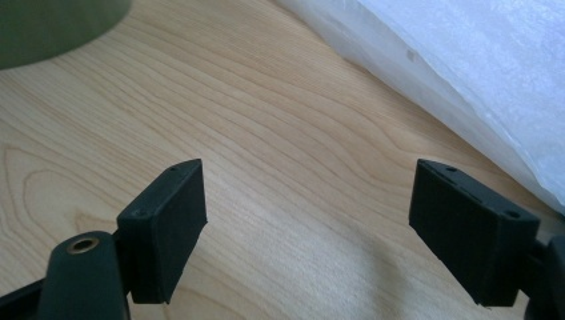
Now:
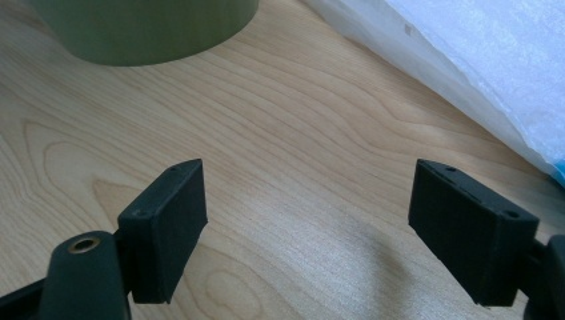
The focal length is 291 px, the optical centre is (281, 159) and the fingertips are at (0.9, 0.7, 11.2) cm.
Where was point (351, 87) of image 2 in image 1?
[351, 113]
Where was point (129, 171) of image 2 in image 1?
[116, 204]
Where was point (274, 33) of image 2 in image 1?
[272, 53]
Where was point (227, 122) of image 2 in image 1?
[221, 150]
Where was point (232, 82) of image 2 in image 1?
[228, 105]
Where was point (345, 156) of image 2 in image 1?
[346, 190]
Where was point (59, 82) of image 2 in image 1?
[44, 102]
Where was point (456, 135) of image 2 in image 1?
[461, 167]
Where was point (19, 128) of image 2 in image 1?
out of view
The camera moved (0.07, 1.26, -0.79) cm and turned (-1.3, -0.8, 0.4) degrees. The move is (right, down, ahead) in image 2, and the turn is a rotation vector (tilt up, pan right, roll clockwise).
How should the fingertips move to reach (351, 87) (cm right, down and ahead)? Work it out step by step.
Match in image 1: (351, 113)
Lens distortion: small
Without the rotation = (351, 113) rotated by (1.3, 0.8, -0.4) degrees = (355, 106)
Parallax in y = 106 - 87 = 19 px
Pixels from centre = 106 - 159 = -53 px
Depth = (focal length · move down - pixels from centre · move ahead) / parallax = (291 · 1.26 - (-53) · (-0.79)) / 19 = (366.66 - 41.87) / 19 = 324.79 / 19 = 17.1 cm
Right of the camera = (x - centre x) · depth / focal length = (351 - 281) · 17.1 / 291 = 4.1 cm
Down from the camera = (y - centre y) · depth / focal length = (87 - 159) · 17.1 / 291 = -4.2 cm
Offset = (right, down, depth) - fingertips = (4.1, -4.2, 17.1) - (0.9, 0.7, 11.2) = (3.2, -4.9, 5.9) cm
Would the fingertips close on that exact spot? no
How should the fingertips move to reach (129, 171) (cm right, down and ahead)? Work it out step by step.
Match in image 1: (116, 204)
Lens distortion: small
Without the rotation = (116, 204) rotated by (1.3, 0.8, -0.4) degrees = (122, 198)
Parallax in y = 198 - 171 = 27 px
Pixels from centre = 198 - 159 = 39 px
Depth = (focal length · move down - pixels from centre · move ahead) / parallax = (291 · 1.26 - 39 · (-0.79)) / 27 = (366.66 - (-30.81)) / 27 = 397.47 / 27 = 14.7 cm
Right of the camera = (x - centre x) · depth / focal length = (129 - 281) · 14.7 / 291 = -7.7 cm
Down from the camera = (y - centre y) · depth / focal length = (171 - 159) · 14.7 / 291 = 0.6 cm
Offset = (right, down, depth) - fingertips = (-7.7, 0.6, 14.7) - (0.9, 0.7, 11.2) = (-8.6, -0.1, 3.5) cm
Would the fingertips close on that exact spot? no
